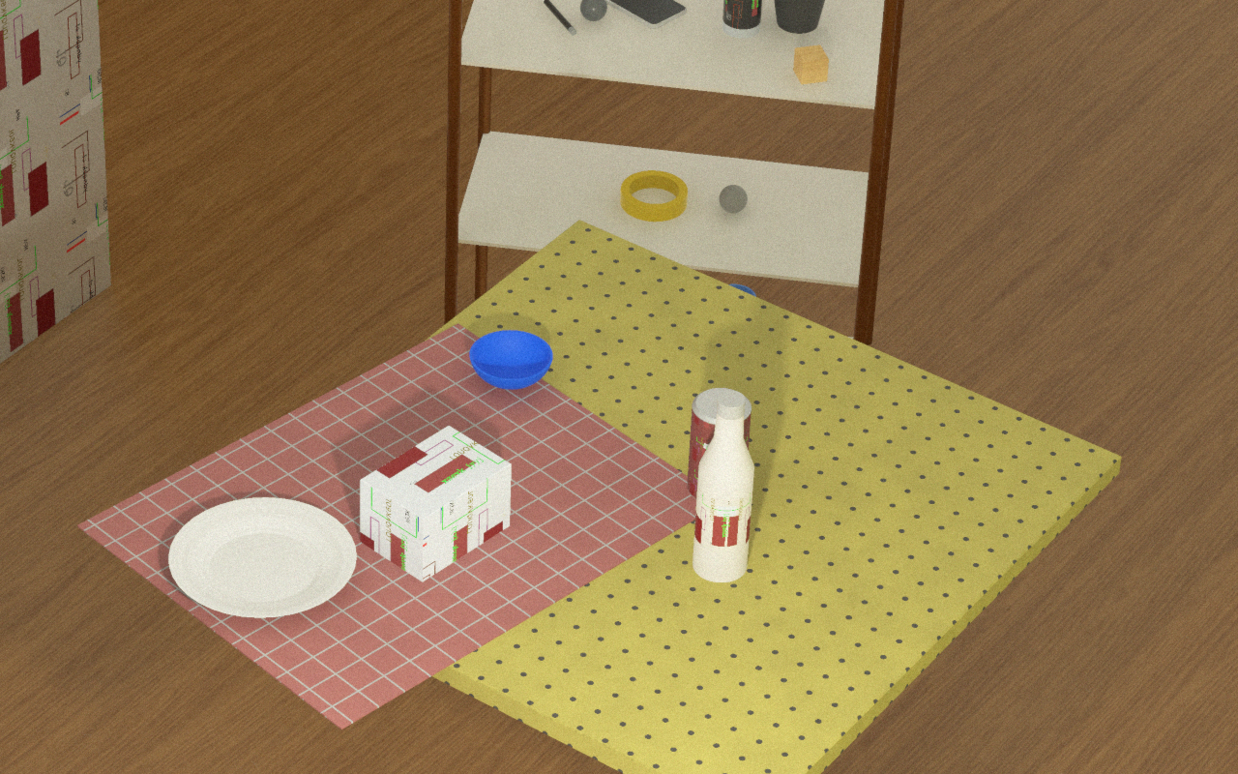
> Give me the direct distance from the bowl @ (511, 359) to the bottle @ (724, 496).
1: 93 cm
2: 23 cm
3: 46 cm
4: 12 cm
3: 46 cm
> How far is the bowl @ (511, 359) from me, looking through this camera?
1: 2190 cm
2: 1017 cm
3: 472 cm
3: 472 cm
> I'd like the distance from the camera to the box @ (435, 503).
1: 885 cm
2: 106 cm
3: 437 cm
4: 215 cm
3: 437 cm
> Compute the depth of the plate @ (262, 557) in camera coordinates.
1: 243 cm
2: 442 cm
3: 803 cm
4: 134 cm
2: 442 cm
